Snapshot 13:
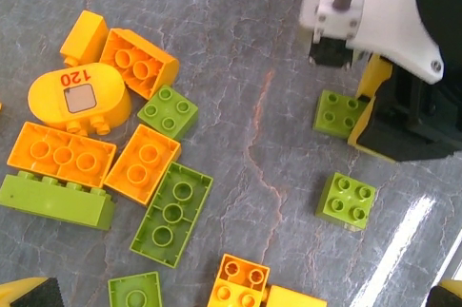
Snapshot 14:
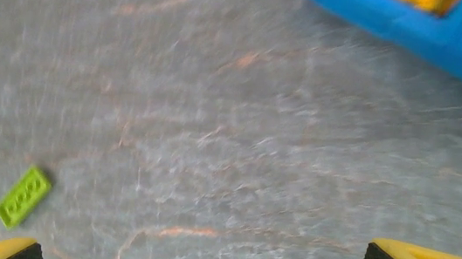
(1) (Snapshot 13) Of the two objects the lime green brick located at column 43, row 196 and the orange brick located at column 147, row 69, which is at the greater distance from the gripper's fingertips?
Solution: orange brick
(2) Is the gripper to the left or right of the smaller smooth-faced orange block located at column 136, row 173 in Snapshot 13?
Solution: right
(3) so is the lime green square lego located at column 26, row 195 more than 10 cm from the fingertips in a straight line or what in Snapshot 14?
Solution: yes
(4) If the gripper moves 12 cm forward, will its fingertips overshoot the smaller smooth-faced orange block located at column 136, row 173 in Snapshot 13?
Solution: no
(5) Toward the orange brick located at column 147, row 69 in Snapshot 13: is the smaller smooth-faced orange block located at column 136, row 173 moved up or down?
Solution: up
